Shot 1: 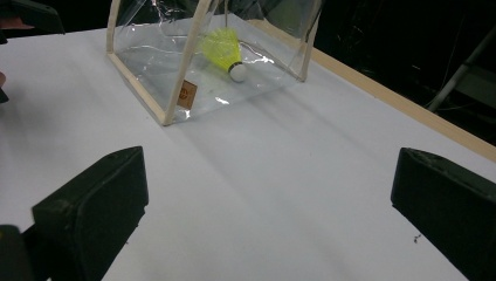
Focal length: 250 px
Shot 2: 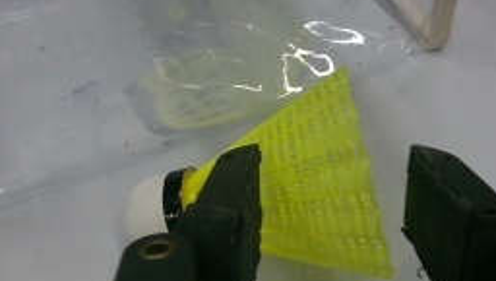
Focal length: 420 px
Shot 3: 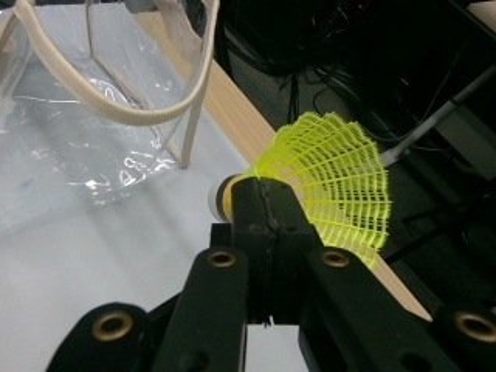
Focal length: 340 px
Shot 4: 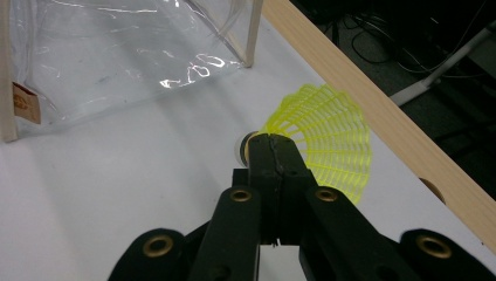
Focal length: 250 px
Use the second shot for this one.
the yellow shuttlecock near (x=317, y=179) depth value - 10.0 centimeters
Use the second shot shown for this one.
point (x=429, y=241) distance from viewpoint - 8.4 centimeters
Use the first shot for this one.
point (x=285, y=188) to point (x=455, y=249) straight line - 19.5 centimeters
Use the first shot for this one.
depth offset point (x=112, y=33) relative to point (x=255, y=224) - 15.3 centimeters
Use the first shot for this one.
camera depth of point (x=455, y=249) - 6.9 centimeters
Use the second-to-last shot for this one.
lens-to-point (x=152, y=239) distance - 32.5 centimeters
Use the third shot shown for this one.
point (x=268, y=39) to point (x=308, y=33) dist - 18.4 centimeters
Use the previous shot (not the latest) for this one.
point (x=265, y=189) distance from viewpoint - 12.4 centimeters
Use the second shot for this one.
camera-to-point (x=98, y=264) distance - 14.4 centimeters
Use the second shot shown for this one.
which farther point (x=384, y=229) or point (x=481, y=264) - point (x=384, y=229)
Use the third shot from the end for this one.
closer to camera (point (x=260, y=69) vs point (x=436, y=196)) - point (x=436, y=196)
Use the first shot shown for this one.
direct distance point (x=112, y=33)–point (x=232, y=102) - 21.5 centimeters
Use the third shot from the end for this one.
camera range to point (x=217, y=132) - 17.1 centimeters
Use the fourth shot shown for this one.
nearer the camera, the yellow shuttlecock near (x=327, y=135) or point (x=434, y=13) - the yellow shuttlecock near (x=327, y=135)
